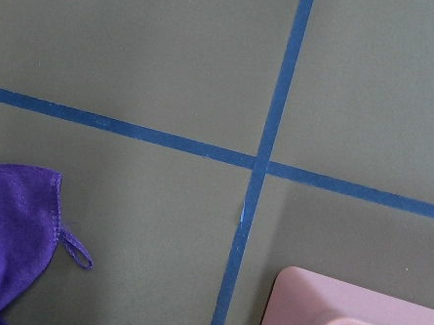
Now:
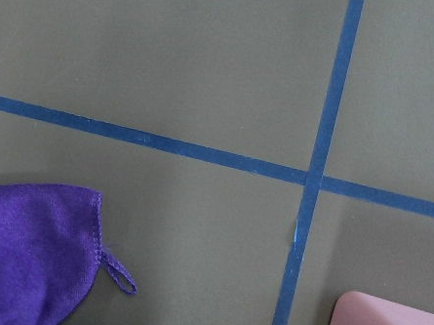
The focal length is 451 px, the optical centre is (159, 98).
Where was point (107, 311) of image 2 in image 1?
[65, 285]
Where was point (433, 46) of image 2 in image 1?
[374, 43]
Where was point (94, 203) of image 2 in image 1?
[53, 183]
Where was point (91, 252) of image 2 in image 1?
[50, 229]
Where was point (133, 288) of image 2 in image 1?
[89, 263]
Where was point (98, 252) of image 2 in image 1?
[57, 229]
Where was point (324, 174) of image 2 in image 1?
[270, 159]
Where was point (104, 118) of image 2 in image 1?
[66, 102]
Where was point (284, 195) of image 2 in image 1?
[233, 178]
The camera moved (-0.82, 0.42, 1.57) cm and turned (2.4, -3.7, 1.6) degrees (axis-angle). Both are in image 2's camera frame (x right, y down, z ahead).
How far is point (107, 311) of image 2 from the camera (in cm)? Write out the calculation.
In image 1: (65, 285)
Lens distortion: small
Corrected for the turn = (65, 285) rotated by (-2.4, 3.7, -1.6) degrees = (99, 308)
Parallax in x = 99 - 107 = -8 px, too small to triangulate
Depth by eye ≈ 31.5 cm
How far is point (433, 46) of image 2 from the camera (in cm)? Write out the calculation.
In image 1: (374, 43)
Lens distortion: small
Corrected for the turn = (374, 43) rotated by (-2.4, 3.7, -1.6) degrees = (408, 54)
Parallax in x = 408 - 433 = -25 px
Pixels from centre = 408 - 159 = 249 px
Depth = (focal length × move right - pixels from centre × move ahead) / parallax = (451 × (-0.82) - 249 × 1.57) / (-25) = (-369.82 - 390.93) / (-25) = -760.75 / (-25) = 30.4 cm
